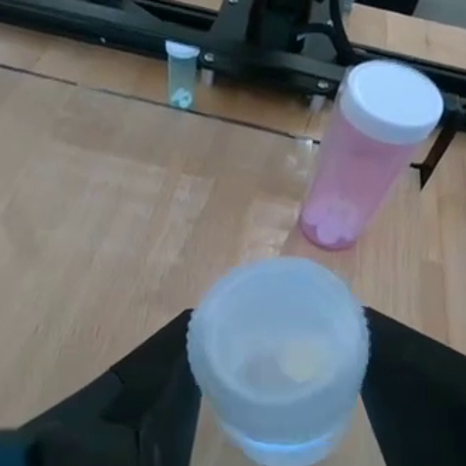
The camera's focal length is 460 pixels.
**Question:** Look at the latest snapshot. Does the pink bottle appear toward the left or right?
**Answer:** right

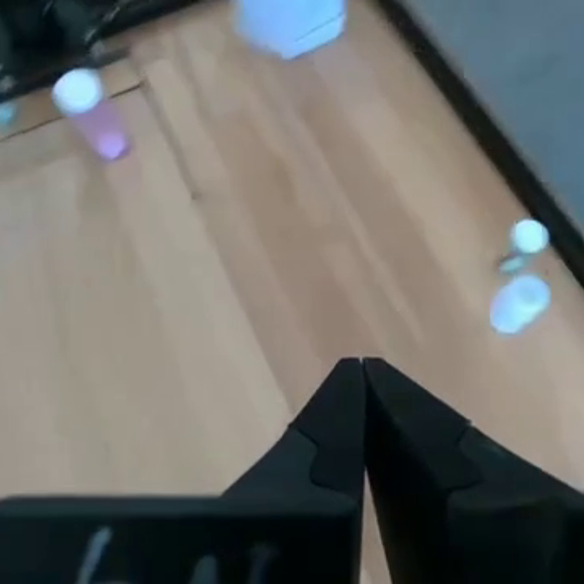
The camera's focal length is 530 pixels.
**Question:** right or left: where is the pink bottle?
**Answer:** left

